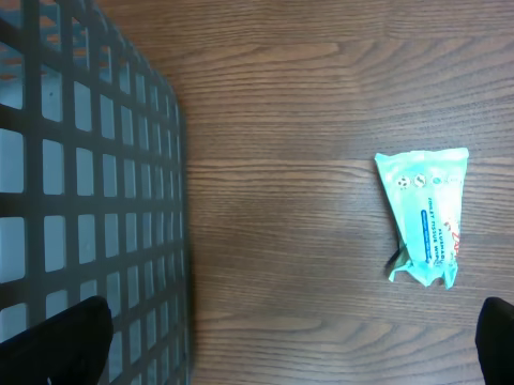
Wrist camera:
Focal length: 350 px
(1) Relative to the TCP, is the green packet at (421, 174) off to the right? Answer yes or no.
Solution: yes
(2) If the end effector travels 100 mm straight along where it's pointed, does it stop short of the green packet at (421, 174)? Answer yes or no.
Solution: yes
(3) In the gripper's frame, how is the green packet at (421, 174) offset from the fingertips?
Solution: right 124 mm; down 55 mm; forward 229 mm
